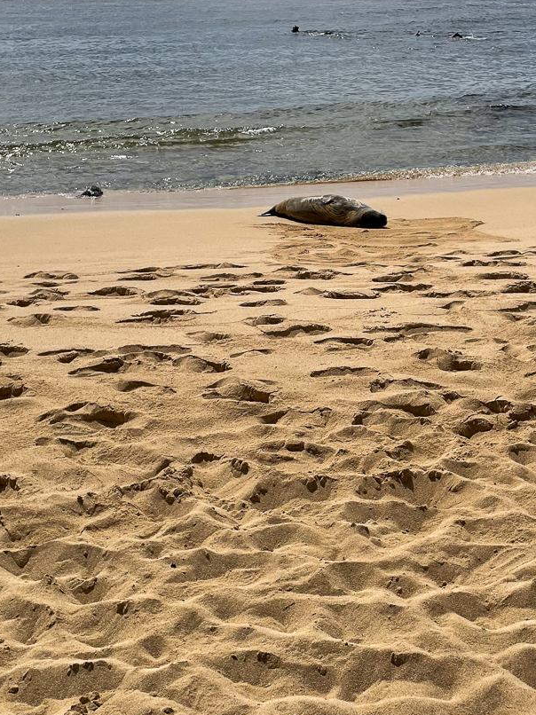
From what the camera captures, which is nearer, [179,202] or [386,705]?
[386,705]

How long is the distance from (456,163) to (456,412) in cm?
967

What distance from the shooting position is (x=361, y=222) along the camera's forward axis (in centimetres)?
953

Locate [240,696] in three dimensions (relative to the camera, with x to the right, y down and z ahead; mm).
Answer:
(-80, 1029, 2931)

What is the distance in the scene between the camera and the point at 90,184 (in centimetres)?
1233

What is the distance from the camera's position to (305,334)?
564cm

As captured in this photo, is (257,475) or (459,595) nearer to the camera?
(459,595)

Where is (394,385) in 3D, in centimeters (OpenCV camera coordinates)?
(64, 14, 483)

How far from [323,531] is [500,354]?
1933mm

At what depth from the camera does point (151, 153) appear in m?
14.0

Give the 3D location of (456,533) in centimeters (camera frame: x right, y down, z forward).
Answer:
(73, 68, 367)

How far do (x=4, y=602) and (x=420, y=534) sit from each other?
154cm

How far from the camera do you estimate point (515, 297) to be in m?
6.26

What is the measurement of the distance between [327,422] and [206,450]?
1.97ft

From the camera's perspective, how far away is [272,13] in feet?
125

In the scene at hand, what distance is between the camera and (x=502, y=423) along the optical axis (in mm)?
4447

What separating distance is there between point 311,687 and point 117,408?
2.04 m

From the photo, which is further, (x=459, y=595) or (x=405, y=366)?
(x=405, y=366)

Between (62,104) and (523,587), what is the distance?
1558 cm

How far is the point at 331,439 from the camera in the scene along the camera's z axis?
4336mm

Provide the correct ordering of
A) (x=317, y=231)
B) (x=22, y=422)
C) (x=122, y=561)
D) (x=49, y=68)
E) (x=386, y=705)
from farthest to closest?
(x=49, y=68)
(x=317, y=231)
(x=22, y=422)
(x=122, y=561)
(x=386, y=705)

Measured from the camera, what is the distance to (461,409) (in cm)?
457

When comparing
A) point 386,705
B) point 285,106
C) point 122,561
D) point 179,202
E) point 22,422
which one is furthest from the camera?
point 285,106
